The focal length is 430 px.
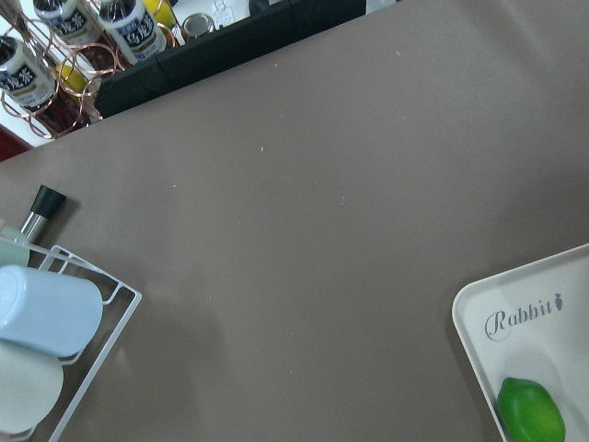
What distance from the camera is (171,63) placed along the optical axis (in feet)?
1.861

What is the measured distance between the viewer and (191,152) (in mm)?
554

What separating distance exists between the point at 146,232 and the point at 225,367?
0.191m

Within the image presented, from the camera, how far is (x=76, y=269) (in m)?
0.520

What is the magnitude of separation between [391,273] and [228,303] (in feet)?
0.611

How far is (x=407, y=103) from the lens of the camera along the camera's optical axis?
537mm

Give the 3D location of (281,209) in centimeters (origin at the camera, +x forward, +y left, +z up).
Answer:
(51.4, 1.7, 1.7)

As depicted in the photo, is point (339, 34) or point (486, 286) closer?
point (486, 286)

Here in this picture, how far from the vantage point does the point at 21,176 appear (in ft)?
1.887

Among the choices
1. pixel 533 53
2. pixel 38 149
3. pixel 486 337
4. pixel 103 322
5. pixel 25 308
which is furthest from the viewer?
pixel 38 149

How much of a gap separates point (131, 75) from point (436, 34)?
0.407 m

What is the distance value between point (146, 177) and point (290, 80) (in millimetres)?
226

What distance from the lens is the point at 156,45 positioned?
23.96 inches

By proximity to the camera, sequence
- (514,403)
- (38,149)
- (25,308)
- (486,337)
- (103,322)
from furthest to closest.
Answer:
(38,149) > (103,322) > (486,337) > (514,403) > (25,308)

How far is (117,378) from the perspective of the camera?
47.6 cm

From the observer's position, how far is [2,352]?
354 mm

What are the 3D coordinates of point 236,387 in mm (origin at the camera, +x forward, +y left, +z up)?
(457, 62, -175)

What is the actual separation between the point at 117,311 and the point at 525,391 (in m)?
0.435

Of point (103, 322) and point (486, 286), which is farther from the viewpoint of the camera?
point (103, 322)

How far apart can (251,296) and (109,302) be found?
16.6 cm

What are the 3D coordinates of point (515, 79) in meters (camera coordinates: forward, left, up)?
(0.528, -0.273, 0.178)

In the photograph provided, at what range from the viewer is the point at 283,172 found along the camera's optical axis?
529 mm

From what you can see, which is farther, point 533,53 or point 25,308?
point 533,53
